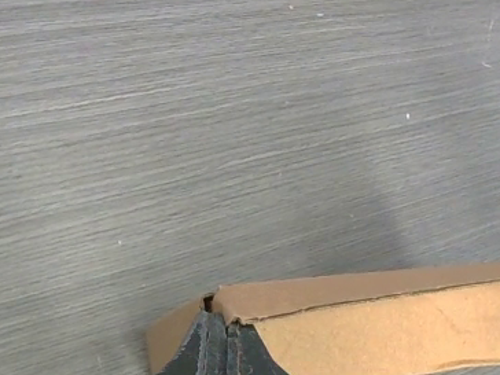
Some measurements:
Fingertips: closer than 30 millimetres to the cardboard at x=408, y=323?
No.
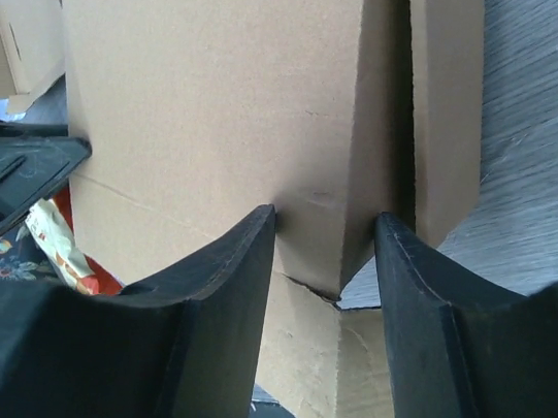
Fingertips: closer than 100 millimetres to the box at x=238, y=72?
Yes.
